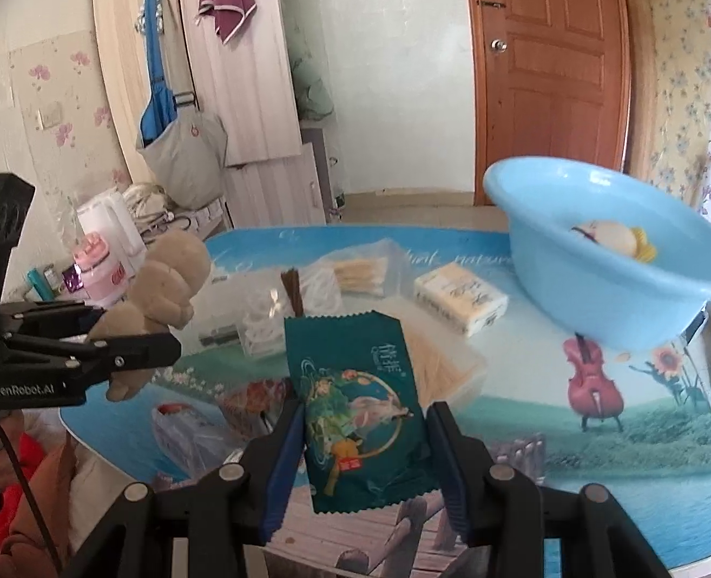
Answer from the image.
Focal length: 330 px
Q: depth from camera for pixel (362, 106)
In m, please.
A: 1.461 meters
Q: depth from camera for pixel (401, 106)
In m, please.
A: 1.435 meters
Q: depth from camera for pixel (130, 276)
In m, please.
A: 0.671 meters
Q: depth from camera for pixel (140, 375)
In m, please.
A: 0.154 meters
Q: depth from camera for pixel (409, 276)
In m, please.
A: 0.306 meters
